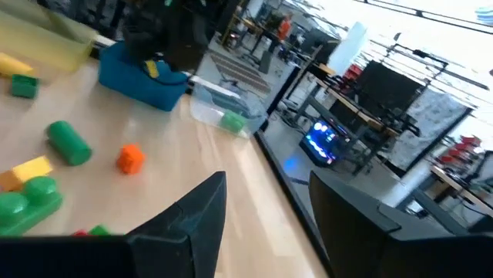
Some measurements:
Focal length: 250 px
would 3 inches of forward travel leave the gripper short of the yellow cube seen at (x=36, y=168)
Reply YES or NO. Answer: YES
Where's the yellow cube seen at (x=36, y=168) relative to the claw, left or right? Tell me briefly. Answer: Left, that's it.
